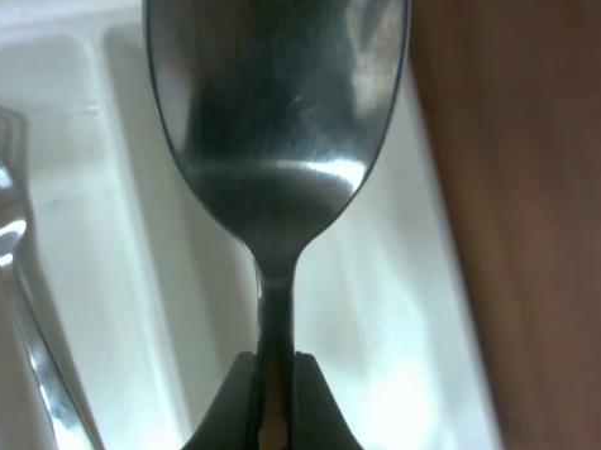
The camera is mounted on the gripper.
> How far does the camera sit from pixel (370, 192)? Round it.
23 centimetres.
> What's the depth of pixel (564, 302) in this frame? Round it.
25 centimetres.
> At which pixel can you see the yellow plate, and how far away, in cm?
No yellow plate in view.
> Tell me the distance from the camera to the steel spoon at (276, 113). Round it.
9 centimetres.
